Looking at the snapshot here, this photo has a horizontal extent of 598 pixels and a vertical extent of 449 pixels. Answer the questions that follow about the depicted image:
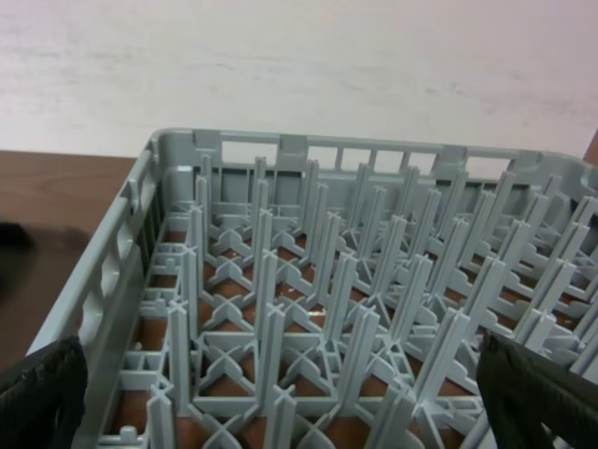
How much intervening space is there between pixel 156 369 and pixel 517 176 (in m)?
0.432

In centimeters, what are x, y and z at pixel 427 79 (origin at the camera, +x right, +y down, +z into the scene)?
(17.6, -19.9, 56.4)

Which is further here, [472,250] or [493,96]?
[493,96]

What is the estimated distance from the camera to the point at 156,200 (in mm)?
381

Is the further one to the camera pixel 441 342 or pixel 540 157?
pixel 540 157

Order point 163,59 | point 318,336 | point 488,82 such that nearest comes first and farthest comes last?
point 318,336 < point 163,59 < point 488,82

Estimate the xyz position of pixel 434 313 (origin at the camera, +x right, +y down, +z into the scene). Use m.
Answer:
(0.116, 0.077, 0.356)

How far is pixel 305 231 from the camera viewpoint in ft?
1.433

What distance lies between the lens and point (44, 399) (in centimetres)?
8.1

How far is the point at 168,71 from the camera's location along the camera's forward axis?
527mm

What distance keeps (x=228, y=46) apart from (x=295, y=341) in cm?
39.7

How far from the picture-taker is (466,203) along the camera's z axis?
490 millimetres

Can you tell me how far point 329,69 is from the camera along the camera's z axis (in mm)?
545

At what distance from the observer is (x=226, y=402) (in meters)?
0.249

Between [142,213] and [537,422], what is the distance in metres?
0.312

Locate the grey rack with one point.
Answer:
(351,251)

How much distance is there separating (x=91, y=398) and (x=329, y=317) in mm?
164

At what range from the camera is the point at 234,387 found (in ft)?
0.875
